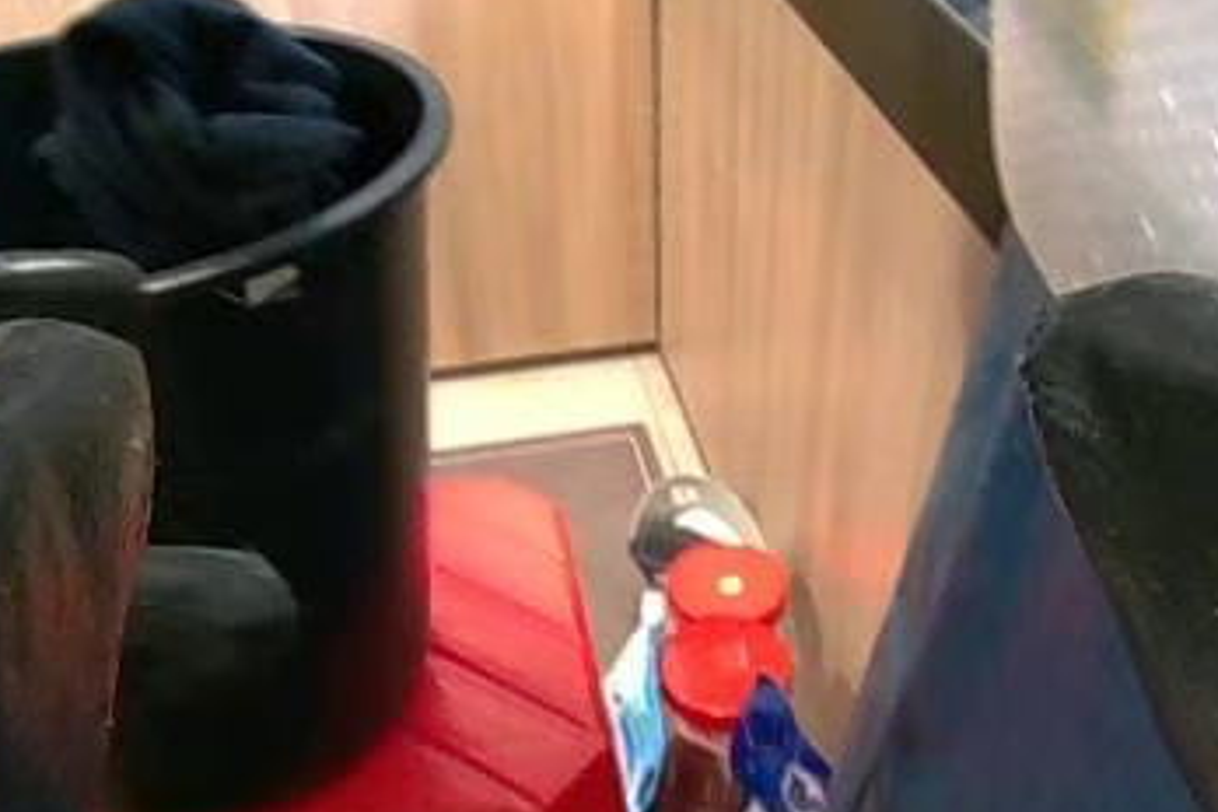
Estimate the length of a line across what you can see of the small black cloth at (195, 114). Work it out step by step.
Physical span ~ 12.1 cm
Edge pixels: (45, 170), (331, 65)
Span in the image = sqrt((331 - 45)**2 + (170 - 65)**2) = 305 px
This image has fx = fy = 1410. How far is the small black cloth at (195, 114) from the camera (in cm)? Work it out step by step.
Depth = focal length * physical span / span in the image = 1410 * 12.1 / 305 = 55.9 cm
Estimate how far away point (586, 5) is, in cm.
124.0
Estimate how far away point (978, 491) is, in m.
0.44
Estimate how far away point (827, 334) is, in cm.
96.4
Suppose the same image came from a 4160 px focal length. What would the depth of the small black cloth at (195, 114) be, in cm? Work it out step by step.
Depth = focal length * physical span / span in the image = 4160 * 12.1 / 305 = 165.0 cm
